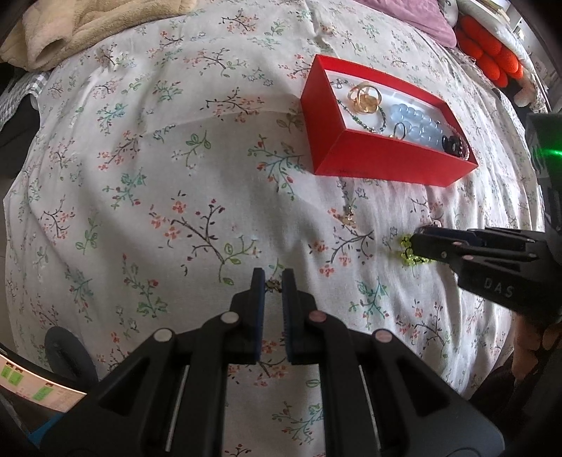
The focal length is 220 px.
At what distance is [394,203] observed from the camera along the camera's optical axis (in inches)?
6.86

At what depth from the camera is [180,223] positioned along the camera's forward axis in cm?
14.5

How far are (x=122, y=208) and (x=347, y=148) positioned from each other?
0.176m

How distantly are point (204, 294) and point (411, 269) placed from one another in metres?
0.172

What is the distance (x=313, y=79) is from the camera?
0.506 feet

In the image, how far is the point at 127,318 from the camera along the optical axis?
12.6 centimetres

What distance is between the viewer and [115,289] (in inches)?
5.16

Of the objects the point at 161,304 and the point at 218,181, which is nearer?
the point at 161,304

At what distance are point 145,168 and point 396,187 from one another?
0.744 ft

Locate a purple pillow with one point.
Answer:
(414, 20)

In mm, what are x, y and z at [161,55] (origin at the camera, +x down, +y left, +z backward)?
(-234, 157, -207)

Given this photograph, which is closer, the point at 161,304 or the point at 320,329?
the point at 320,329

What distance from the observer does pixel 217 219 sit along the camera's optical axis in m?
0.150

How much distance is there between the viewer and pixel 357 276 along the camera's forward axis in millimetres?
150

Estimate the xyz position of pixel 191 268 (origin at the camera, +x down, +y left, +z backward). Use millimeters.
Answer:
(31, 54, -136)

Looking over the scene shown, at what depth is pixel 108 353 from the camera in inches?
4.67

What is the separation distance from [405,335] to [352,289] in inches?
2.93

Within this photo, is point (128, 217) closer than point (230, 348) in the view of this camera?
No
